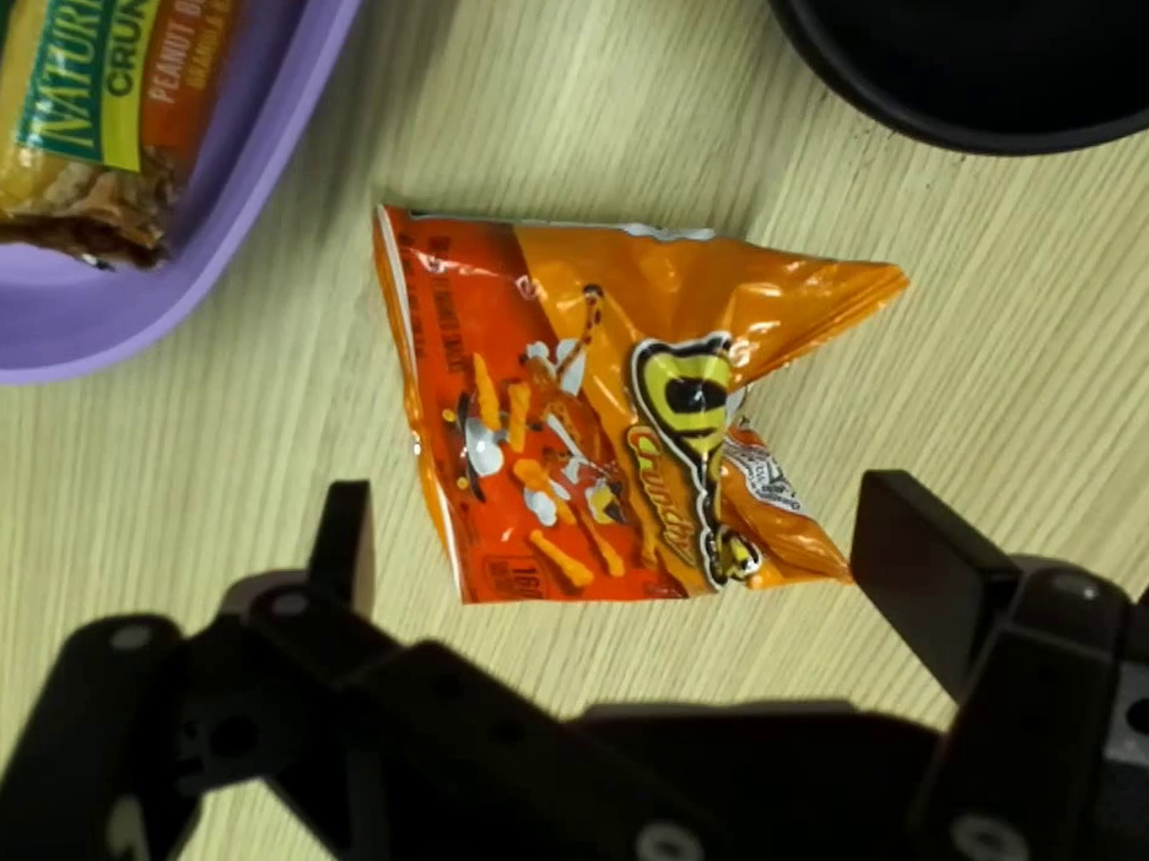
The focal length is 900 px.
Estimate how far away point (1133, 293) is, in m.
0.254
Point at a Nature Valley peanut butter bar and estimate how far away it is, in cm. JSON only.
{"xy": [119, 41], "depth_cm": 17.6}
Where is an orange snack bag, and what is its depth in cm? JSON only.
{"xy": [631, 319], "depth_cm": 19.8}
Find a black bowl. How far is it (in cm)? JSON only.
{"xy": [1003, 65], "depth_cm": 19.4}
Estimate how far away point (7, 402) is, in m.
0.248
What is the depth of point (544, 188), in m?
0.231
